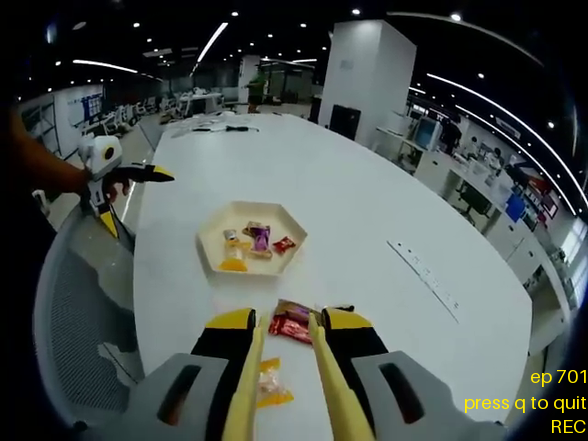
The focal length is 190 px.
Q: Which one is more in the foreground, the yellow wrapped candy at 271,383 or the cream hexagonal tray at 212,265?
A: yellow wrapped candy
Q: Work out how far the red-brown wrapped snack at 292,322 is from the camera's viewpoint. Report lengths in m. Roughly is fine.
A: 0.27
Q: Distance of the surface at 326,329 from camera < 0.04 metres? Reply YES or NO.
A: NO.
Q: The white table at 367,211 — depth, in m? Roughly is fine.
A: 0.55
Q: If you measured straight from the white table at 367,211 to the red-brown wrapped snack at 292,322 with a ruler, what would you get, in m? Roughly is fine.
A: 0.41
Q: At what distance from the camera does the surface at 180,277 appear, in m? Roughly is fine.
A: 0.31
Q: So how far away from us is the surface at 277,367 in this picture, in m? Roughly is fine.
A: 0.21
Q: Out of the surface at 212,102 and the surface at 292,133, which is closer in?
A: surface at 292,133
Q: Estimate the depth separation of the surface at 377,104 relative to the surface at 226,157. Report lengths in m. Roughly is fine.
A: 1.49
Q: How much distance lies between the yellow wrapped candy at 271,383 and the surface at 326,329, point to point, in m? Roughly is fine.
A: 0.19
